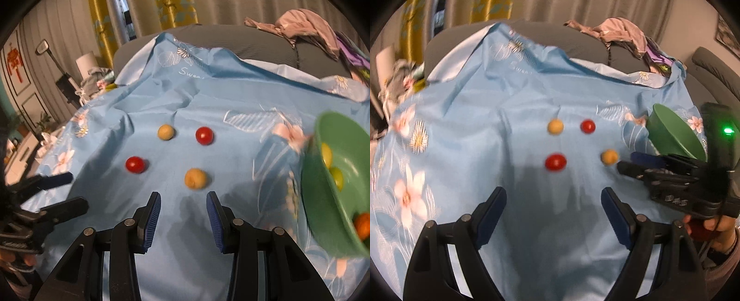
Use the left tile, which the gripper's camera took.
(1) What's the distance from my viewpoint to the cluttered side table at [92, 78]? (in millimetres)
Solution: Roughly 522 mm
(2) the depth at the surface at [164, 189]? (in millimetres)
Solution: Roughly 179 mm
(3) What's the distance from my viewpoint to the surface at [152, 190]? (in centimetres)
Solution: Roughly 18.1 cm
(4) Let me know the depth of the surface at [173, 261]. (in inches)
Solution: Roughly 4.6 in
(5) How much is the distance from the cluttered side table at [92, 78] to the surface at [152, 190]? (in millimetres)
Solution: Roughly 699 mm
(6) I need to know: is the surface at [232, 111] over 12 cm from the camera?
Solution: Yes
